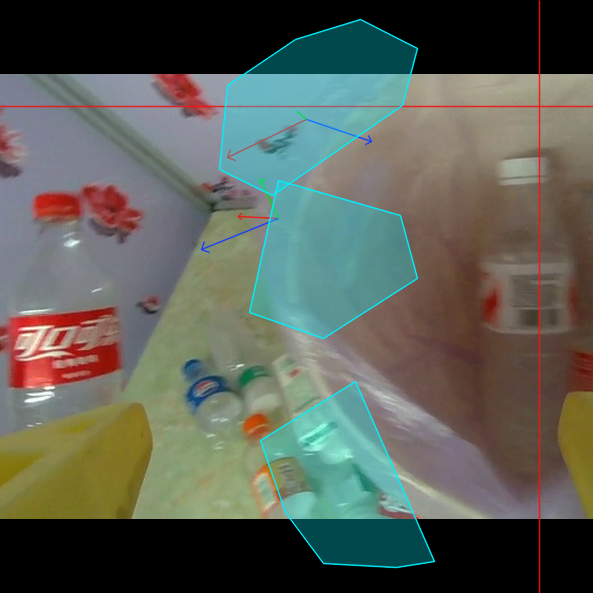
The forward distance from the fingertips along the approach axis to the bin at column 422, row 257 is 22.8 cm.
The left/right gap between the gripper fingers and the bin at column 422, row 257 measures 5.5 cm right.
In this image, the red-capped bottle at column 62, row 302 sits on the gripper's left.
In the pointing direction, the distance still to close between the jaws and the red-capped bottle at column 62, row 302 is 17.9 cm.
